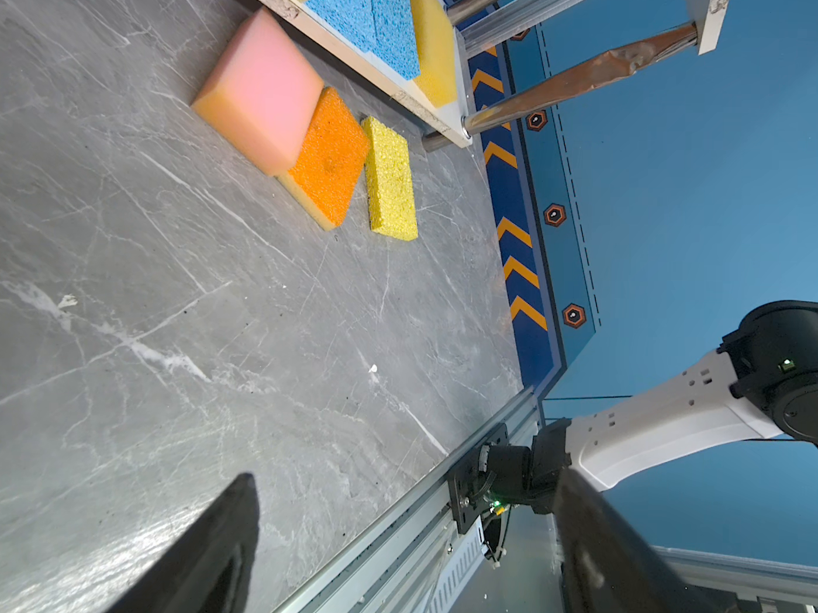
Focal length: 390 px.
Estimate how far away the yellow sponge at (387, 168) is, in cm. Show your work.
Real size ≈ 12.4 cm
Endpoints: (383, 125), (395, 237)
Size in the image = √((395 − 383)² + (237 − 125)²) = 113 px
Distance = focal length × real size ÷ size in the image = 390 × 12.4 ÷ 113 = 42.8 cm
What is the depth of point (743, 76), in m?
0.660
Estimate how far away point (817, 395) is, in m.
0.282
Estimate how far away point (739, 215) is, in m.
0.661
